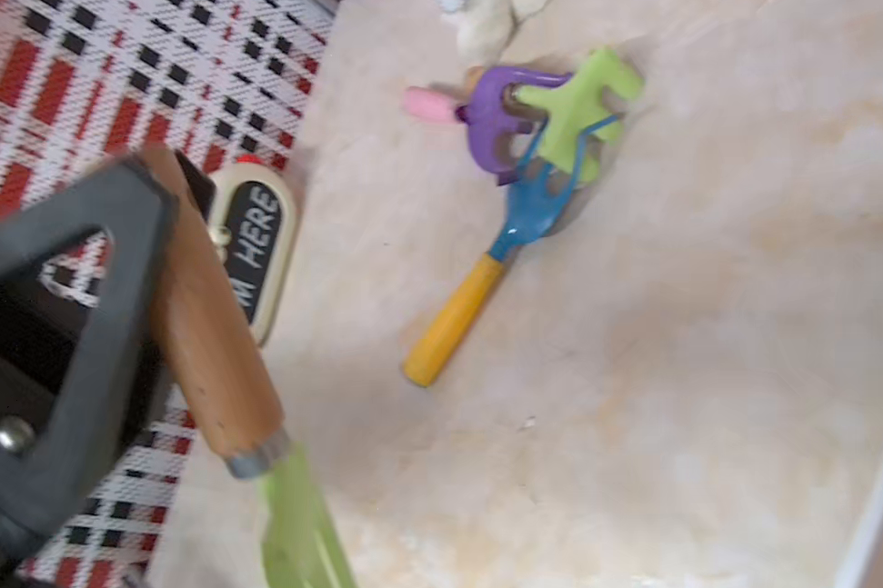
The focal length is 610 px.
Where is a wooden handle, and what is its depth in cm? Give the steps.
Pixel: (427, 356)
Opposite edges: (412, 380), (494, 259)
Span in the image = sqrt((494 - 412)**2 + (380 - 259)**2) = 146 px
True span ~ 9.9 cm
Distance from the camera = focal length * true span / span in the image = 610 * 9.9 / 146 = 41.4 cm
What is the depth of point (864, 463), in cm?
24.7
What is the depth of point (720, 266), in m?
0.320
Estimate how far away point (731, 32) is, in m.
0.363
